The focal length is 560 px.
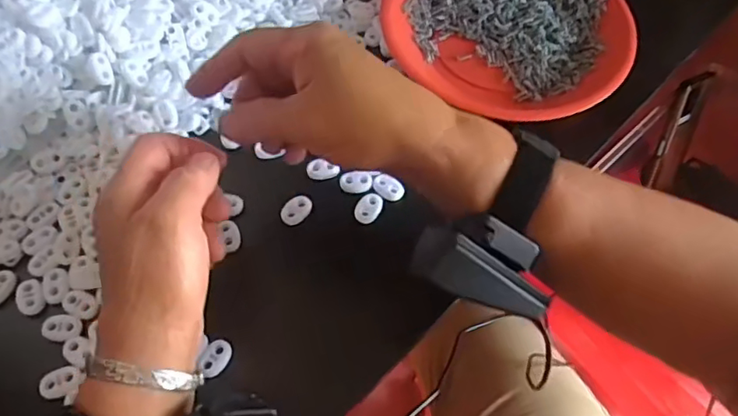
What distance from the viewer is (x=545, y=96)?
42.8cm

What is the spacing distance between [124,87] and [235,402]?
0.255 m

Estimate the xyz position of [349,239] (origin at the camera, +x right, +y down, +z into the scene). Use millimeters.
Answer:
(-15, 24, 423)

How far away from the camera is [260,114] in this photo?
0.975 feet

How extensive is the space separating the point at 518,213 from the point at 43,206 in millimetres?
303

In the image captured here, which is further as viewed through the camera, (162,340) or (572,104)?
(572,104)

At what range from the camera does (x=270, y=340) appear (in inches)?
16.01

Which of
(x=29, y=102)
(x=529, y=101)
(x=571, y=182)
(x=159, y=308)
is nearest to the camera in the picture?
(x=159, y=308)

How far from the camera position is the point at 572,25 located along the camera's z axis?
1.499 ft

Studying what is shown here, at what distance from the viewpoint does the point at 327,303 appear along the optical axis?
1.383 feet

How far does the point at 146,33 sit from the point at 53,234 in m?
0.154

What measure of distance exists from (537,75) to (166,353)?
333 millimetres

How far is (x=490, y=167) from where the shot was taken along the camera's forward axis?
0.903 feet

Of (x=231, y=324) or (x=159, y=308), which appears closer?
(x=159, y=308)

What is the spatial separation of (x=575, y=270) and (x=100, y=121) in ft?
1.060

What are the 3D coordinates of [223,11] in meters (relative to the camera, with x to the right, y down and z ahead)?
(-0.112, -0.150, 0.432)

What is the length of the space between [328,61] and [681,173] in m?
0.611

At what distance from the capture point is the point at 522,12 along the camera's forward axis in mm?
460

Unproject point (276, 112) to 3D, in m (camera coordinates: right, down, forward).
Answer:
(-0.048, -0.049, 0.292)

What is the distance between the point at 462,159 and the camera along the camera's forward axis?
0.899 ft

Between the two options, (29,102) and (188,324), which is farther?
(29,102)

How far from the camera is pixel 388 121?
0.905 feet

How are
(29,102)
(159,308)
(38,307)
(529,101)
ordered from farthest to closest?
(529,101)
(29,102)
(38,307)
(159,308)
